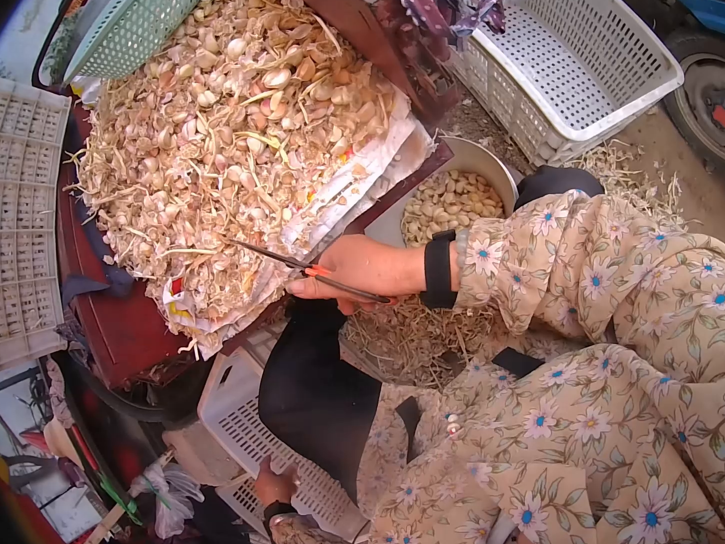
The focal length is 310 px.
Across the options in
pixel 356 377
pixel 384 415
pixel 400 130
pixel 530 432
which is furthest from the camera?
pixel 356 377

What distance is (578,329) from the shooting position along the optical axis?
8.65 inches

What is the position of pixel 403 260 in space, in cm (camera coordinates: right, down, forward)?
(3.5, -1.0, 26.3)

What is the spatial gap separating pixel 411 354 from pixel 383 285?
0.509 metres

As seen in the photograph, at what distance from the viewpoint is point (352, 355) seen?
0.796m

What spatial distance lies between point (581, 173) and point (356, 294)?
10.08 inches

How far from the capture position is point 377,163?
0.332 meters

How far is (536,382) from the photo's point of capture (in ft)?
0.656

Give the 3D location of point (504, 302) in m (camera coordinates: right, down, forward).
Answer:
(0.113, 0.025, 0.228)

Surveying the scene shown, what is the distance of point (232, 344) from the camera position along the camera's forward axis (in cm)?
49.8

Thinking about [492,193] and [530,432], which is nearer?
[530,432]

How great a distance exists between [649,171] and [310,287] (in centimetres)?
89.0

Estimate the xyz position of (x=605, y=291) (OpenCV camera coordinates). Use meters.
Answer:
(0.166, 0.014, 0.163)

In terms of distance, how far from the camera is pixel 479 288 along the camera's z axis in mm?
235

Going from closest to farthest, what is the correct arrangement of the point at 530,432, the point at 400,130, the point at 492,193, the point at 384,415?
the point at 530,432 < the point at 400,130 < the point at 384,415 < the point at 492,193

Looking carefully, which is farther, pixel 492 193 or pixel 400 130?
pixel 492 193

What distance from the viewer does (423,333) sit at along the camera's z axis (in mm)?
709

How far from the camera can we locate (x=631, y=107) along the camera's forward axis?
1.005 feet

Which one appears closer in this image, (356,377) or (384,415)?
(384,415)

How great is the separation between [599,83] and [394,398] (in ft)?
3.030

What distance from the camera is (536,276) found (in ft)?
0.643

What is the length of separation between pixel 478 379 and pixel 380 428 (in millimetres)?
165

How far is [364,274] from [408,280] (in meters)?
0.040
